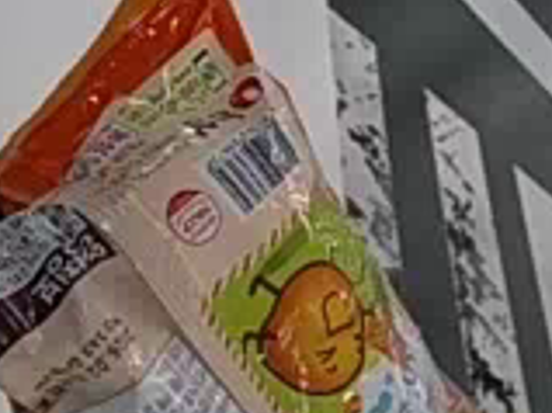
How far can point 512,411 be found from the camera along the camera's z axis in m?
2.496

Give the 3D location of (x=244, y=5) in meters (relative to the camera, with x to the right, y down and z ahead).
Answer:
(-0.026, -0.159, 0.604)

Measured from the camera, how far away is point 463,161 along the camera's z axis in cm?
296.1

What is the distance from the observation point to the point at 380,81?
2.635m

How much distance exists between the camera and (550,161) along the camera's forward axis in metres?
3.875

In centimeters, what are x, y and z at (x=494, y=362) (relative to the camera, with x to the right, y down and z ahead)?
(71.9, 52.1, 253.3)

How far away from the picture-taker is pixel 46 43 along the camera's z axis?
425mm

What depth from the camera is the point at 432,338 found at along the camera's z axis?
225.8cm

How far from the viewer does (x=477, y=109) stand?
328.7 centimetres

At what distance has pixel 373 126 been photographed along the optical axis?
96.94 inches

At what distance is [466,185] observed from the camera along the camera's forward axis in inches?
113.96

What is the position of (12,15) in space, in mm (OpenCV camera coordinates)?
(-145, -104, 408)
